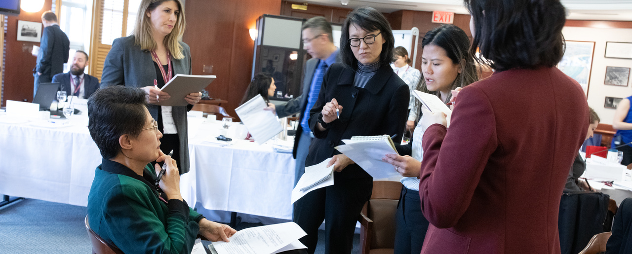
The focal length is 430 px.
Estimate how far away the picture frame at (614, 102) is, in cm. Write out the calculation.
Opposite edges: (604, 98), (623, 98)
Actual size ≈ 35.6 cm
Apparent size = 623 - 604 = 19 px
Distance = focal length · actual size / apparent size = 430 · 35.6 / 19 = 805.7 cm
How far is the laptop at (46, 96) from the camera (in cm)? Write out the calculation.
Opposite edges: (50, 82), (40, 110)
Actual size ≈ 27.7 cm
Apparent size = √((50 - 40)² + (110 - 82)²) = 30 px
Distance = focal length · actual size / apparent size = 430 · 27.7 / 30 = 397.0 cm
